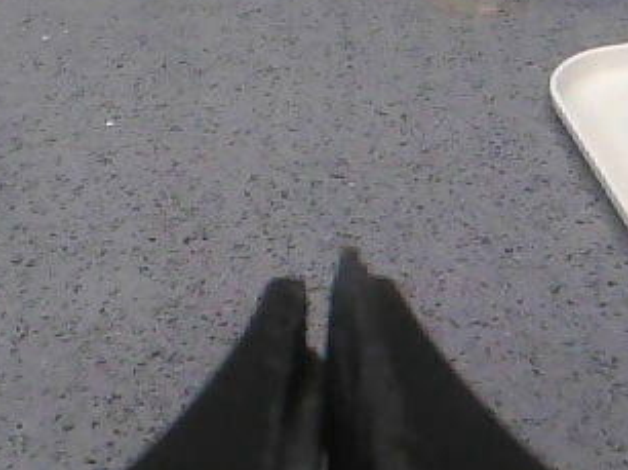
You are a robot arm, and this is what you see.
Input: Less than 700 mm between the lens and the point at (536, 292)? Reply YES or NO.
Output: YES
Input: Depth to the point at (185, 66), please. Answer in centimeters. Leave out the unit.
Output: 50.0
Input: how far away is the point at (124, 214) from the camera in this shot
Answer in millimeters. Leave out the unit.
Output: 409
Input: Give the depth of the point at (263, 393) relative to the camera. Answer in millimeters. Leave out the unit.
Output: 94
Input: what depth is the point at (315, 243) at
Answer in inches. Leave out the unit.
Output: 15.1
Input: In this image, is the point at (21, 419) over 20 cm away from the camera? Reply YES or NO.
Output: YES
